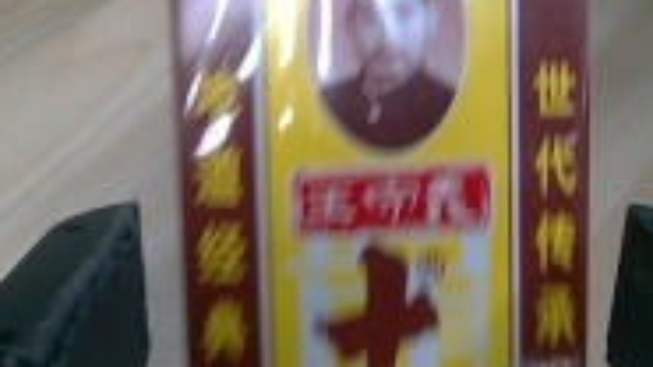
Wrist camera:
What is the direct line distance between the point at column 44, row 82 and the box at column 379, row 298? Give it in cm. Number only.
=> 14.1
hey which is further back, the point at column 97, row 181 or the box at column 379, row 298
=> point at column 97, row 181
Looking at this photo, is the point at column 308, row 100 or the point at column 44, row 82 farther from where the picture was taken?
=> point at column 44, row 82
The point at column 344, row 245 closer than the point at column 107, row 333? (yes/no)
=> No
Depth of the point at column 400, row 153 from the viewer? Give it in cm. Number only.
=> 11.1
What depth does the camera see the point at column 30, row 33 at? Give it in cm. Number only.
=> 22.3
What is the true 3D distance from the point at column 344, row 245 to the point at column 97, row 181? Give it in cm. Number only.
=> 10.5
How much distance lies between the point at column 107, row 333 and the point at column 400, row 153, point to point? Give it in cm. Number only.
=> 5.0
